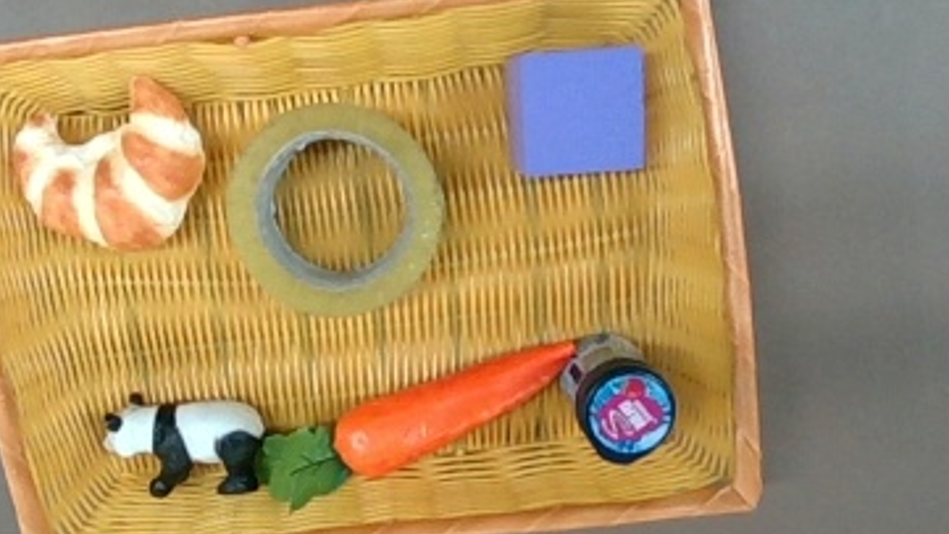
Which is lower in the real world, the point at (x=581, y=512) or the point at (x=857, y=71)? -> The point at (x=857, y=71)
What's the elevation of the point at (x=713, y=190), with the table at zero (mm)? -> 63 millimetres
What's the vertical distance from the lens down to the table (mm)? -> 581 millimetres
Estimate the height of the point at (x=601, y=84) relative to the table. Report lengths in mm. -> 69 millimetres
